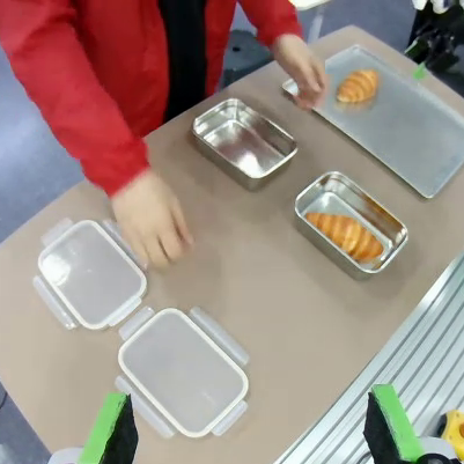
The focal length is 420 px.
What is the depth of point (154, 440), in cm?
58.0
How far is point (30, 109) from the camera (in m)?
1.97
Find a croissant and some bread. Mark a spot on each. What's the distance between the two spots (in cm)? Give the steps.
Croissant: at (355, 240), depth ≈ 69.2 cm
Bread: at (358, 89), depth ≈ 84.8 cm
Gap in the image plane ≈ 36.4 cm
Depth gap = 84.8 - 69.2 = 15.6 cm
Straight-line distance = √(gap in the image plane² + depth gap²) = √(36.4² + 15.6²) = 39.6 cm
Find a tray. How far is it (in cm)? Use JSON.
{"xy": [406, 127], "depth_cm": 86.0}
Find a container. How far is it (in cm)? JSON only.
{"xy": [332, 193], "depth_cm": 76.0}
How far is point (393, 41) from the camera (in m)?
2.41
